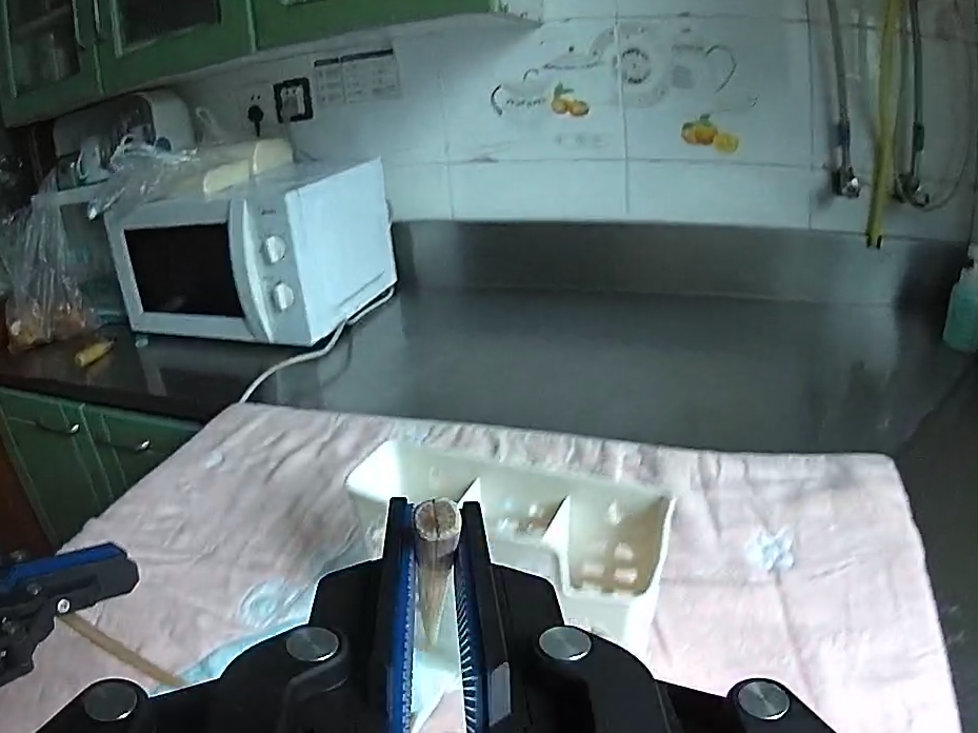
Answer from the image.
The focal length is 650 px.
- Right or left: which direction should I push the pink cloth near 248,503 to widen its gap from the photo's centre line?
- Left
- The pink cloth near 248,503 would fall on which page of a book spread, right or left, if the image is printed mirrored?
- Right
